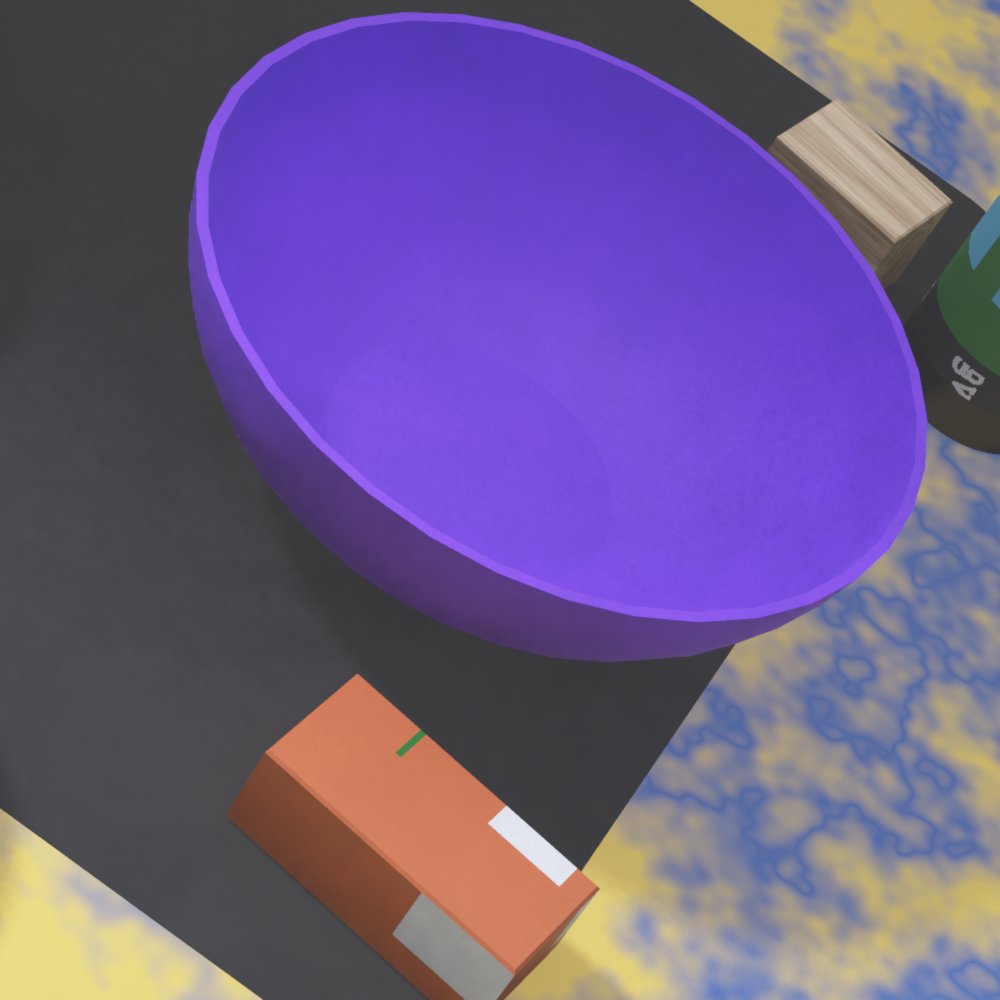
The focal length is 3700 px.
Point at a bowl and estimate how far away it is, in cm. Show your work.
Pixel: (546, 340)
Edge pixels: (201, 158), (892, 541)
Size in pixels = √((892 - 201)² + (541 - 158)²) = 790 px
Physical size ≈ 19.2 cm
Depth = focal length × physical size / size in pixels = 3700 × 19.2 / 790 = 89.9 cm
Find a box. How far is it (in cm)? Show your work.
Pixel: (410, 849)
Edge pixels: (283, 738), (538, 964)
Size in pixels = √((538 - 283)² + (964 - 738)²) = 341 px
Physical size ≈ 7.7 cm
Depth = focal length × physical size / size in pixels = 3700 × 7.7 / 341 = 83.5 cm
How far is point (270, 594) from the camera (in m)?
0.90
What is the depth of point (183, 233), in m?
0.97
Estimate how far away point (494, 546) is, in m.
0.94
